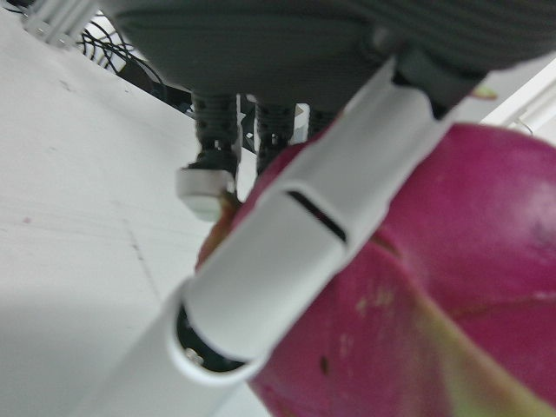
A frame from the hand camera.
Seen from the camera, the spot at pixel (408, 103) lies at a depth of 0.07 meters.
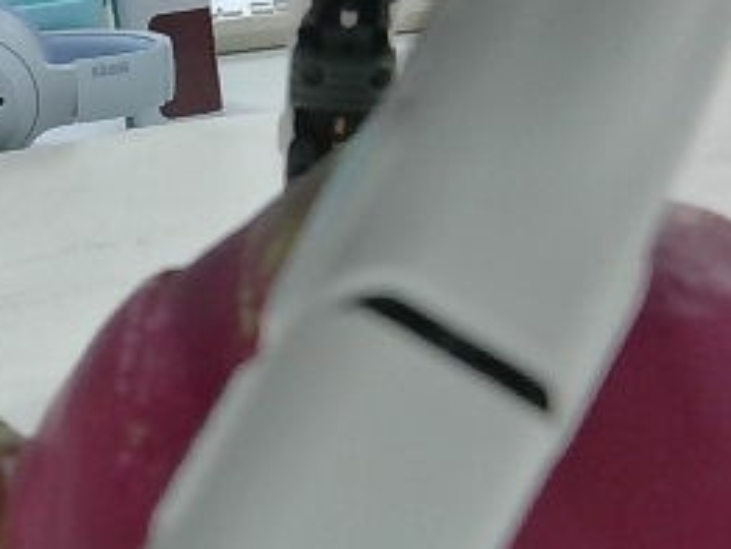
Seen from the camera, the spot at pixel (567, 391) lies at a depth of 0.07 meters.
